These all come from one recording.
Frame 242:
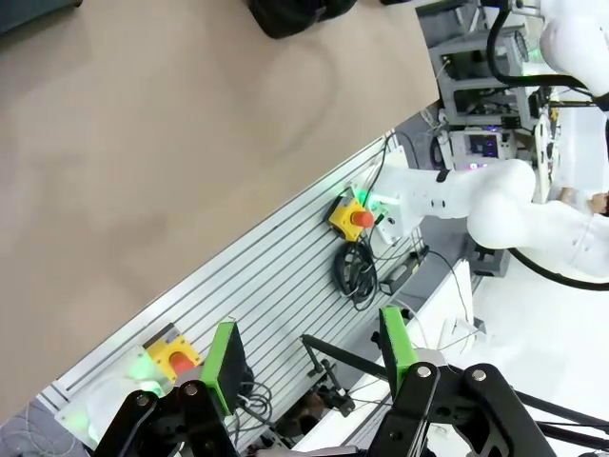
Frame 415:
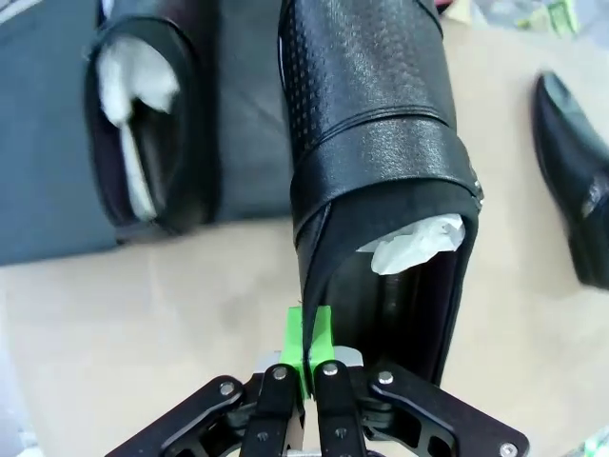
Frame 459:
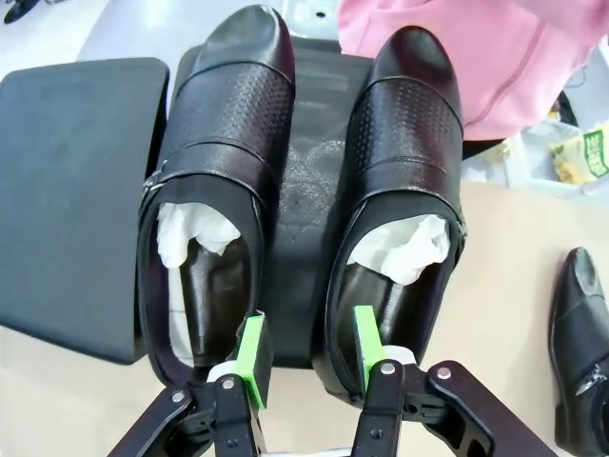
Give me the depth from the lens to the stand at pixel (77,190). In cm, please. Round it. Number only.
24

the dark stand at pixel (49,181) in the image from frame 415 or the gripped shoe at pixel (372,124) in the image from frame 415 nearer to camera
gripped shoe

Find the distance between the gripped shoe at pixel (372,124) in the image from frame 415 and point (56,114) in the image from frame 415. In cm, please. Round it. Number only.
28

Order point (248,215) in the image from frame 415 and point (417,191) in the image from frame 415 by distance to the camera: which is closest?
point (417,191) in the image from frame 415

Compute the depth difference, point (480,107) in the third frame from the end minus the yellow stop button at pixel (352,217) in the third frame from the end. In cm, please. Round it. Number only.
156

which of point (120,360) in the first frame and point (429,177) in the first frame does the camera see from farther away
point (429,177) in the first frame

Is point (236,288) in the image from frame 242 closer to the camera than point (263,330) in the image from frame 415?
no

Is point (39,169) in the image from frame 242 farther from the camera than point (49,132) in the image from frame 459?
yes

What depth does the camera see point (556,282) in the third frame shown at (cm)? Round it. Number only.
36

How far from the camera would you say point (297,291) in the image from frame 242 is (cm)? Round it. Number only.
79

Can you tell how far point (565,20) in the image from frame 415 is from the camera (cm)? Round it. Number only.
99

